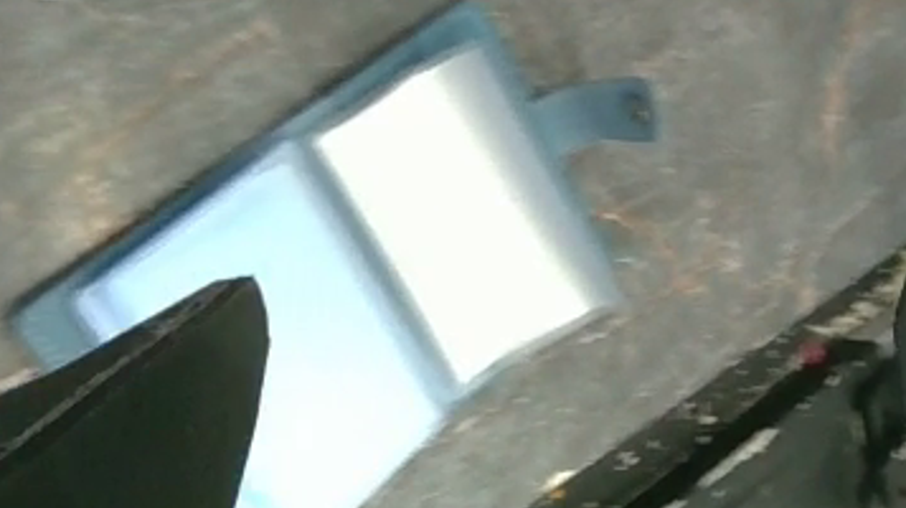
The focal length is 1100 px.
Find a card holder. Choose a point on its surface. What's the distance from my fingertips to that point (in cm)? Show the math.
Where the fingertips would meet: pixel (578, 305), depth ≈ 14.9 cm
Card holder: pixel (364, 267), depth ≈ 30.9 cm
Ahead = object depth - fingertip depth = 30.9 - 14.9 = 16.0 cm
Right of the fingertips ≈ -6.2 cm
Down from the fingertips ≈ 0.9 cm
Straight-line distance = sqrt(ahead^2 + right^2 + down^2) = sqrt(16.0^2 + (-6.2)^2 + 0.9^2) = 17.2 cm
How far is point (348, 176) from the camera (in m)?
0.31
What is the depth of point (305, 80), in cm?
30.9
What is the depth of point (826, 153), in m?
0.47
